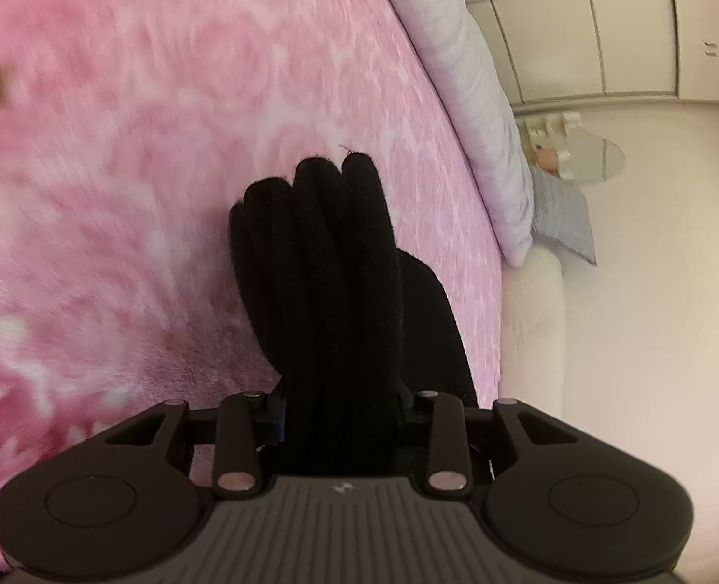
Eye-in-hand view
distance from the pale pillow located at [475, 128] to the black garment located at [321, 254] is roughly 88.8 cm
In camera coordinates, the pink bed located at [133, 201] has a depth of 16.7 cm.
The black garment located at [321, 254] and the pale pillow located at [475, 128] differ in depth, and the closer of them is the black garment.
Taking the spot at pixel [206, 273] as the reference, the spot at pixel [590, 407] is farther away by 95.0 cm.
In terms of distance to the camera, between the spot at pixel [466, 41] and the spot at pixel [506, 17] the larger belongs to the spot at pixel [506, 17].
